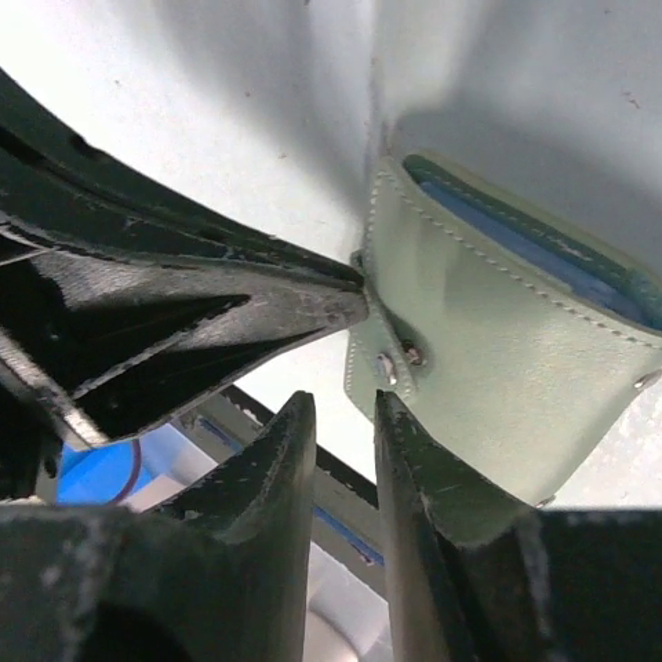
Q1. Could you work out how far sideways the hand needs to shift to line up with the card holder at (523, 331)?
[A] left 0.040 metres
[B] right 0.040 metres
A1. B

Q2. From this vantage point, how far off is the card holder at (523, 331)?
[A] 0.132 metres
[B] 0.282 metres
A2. A

